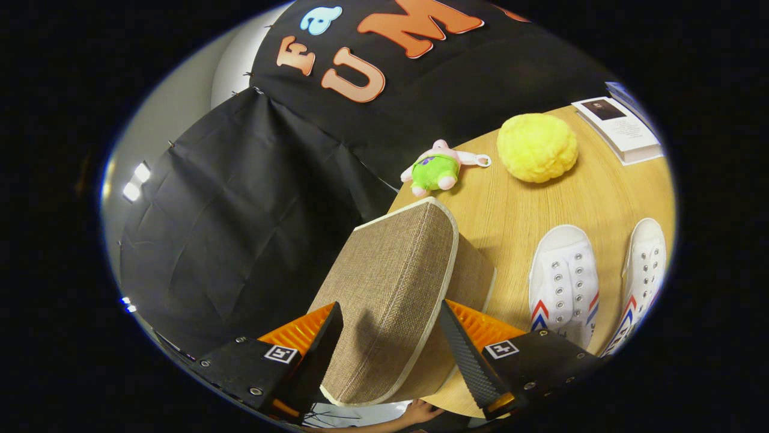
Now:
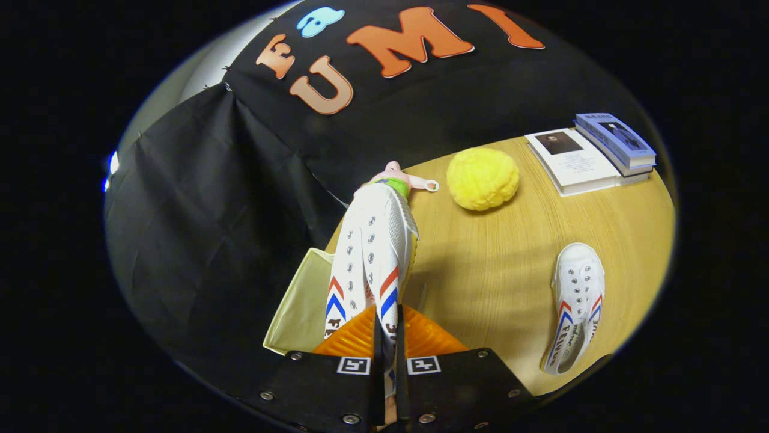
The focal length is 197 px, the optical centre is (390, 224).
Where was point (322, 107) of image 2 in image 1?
[357, 95]
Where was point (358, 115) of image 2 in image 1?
[396, 99]
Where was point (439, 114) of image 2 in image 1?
[479, 87]
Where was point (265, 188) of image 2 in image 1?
[314, 180]
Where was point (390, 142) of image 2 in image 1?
[434, 121]
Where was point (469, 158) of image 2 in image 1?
[518, 123]
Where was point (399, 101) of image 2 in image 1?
[434, 78]
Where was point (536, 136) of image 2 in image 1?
[581, 103]
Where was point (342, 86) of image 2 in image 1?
[372, 73]
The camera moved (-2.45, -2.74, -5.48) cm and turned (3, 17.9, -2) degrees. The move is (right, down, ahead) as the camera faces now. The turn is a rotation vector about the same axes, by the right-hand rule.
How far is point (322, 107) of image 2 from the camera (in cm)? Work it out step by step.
Same point in image 1: (357, 95)
Lens distortion: too large to triangulate
Depth by eye: about 71.3 cm
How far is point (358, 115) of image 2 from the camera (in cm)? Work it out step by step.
Same point in image 1: (396, 99)
Lens distortion: too large to triangulate
Depth by eye: about 71.5 cm
